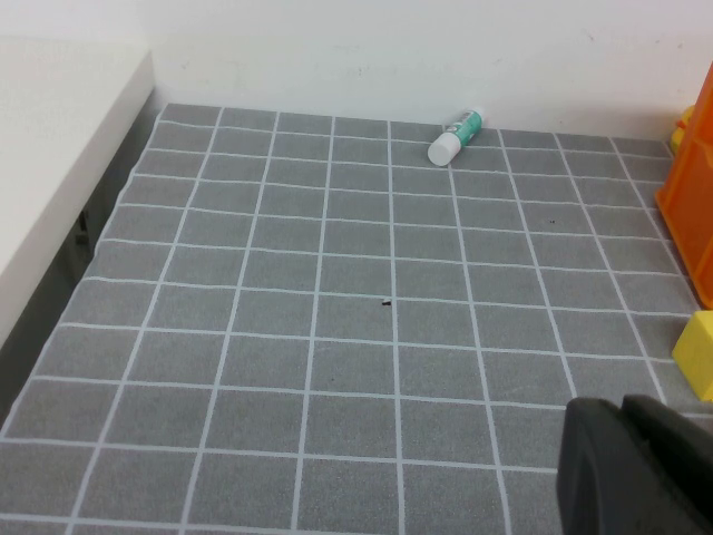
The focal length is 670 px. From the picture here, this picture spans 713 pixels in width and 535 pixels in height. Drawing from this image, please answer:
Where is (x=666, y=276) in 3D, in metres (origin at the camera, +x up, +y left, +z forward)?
(0.004, -0.203, 0.441)

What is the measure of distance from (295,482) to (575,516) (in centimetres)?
21.5

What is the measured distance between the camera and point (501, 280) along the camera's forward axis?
0.42m

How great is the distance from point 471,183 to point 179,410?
0.931 ft

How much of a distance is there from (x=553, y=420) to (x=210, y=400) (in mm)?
172

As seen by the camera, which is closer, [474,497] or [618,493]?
[618,493]

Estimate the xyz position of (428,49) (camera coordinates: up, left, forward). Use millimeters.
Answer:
(182, -59, 529)

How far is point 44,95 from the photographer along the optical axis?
475mm

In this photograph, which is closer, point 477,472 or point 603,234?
point 477,472

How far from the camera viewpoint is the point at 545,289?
420mm

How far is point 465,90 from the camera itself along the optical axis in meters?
0.55

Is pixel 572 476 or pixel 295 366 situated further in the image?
pixel 295 366

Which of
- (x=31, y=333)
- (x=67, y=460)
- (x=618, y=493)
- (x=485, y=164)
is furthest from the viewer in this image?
(x=485, y=164)

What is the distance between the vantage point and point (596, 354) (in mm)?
381

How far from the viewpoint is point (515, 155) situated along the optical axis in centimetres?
54.2

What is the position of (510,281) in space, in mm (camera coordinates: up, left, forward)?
(1, -99, 424)

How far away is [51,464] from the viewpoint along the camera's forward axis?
299mm

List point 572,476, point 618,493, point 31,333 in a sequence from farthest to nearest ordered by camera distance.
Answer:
point 31,333
point 572,476
point 618,493

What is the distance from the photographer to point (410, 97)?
21.85 inches

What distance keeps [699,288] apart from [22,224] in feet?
1.32

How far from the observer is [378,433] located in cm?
32.7

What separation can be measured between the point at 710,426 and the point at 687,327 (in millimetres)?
54

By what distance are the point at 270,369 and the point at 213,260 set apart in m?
0.10
